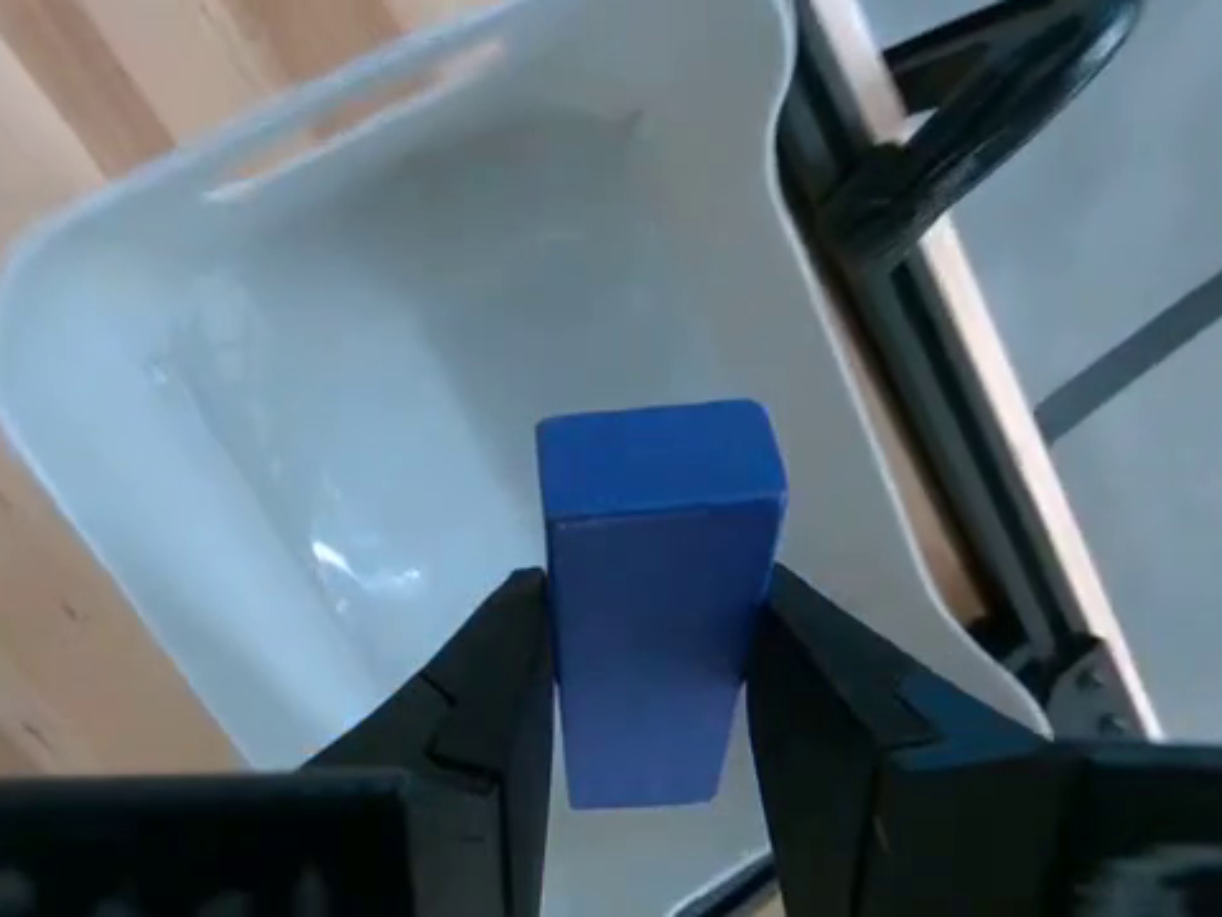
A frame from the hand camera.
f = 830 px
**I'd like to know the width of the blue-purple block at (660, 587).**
~2.3cm

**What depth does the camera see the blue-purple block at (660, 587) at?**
~8.8cm

